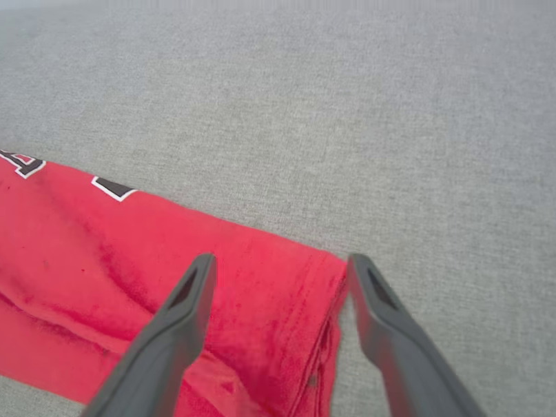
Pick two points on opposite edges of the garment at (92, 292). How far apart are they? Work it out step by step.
True size ≈ 12.8 cm
Edge pixels: (58, 393), (128, 187)
Size in the image = √((128 − 58)² + (393 − 187)²) = 218 px
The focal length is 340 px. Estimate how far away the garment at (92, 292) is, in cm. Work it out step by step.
Distance = focal length × true size / size in the image = 340 × 12.8 / 218 = 20.0 cm
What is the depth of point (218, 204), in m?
0.215
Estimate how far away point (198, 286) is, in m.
0.091
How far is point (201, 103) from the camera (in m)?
0.262
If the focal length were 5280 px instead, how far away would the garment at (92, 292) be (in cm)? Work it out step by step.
Distance = focal length × true size / size in the image = 5280 × 12.8 / 218 = 310.0 cm
